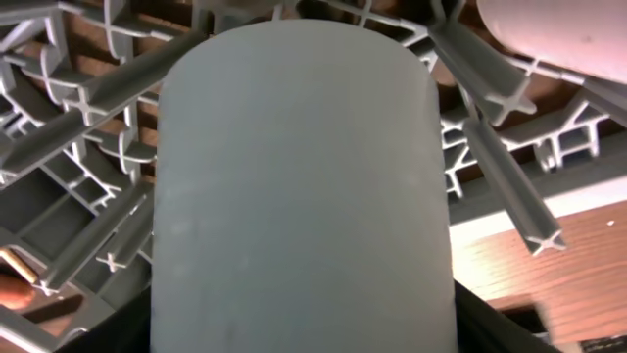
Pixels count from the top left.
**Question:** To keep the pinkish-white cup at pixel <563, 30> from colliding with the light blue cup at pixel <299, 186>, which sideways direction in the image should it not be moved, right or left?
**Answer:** left

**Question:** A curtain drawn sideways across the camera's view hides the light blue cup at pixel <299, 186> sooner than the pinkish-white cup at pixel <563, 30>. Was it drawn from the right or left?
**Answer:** left

